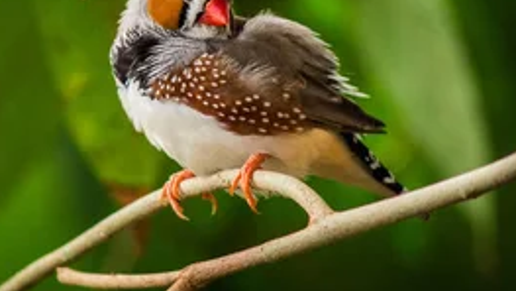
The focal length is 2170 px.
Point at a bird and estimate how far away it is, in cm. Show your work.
Position in the image: (236, 87)
Edges: (122, 12), (397, 193)
Size in pixels = √((397 - 122)² + (193 - 12)²) = 329 px
Physical size ≈ 9.0 cm
Depth = focal length × physical size / size in pixels = 2170 × 9.0 / 329 = 59.4 cm
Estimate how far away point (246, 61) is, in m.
0.595
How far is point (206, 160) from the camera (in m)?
0.599
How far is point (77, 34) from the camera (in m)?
0.663
